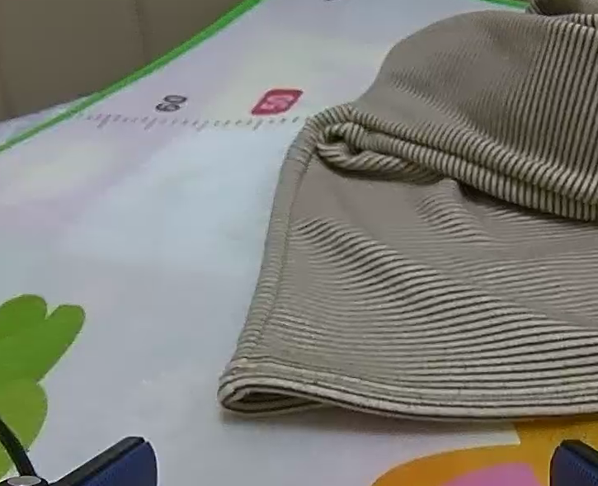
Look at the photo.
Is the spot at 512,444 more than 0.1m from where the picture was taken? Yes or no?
Yes
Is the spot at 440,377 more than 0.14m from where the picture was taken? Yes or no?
Yes
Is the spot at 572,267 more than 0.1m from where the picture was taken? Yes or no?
Yes
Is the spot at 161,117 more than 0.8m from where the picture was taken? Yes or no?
No
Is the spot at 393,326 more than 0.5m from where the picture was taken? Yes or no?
No
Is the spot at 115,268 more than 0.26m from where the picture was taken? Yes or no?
Yes
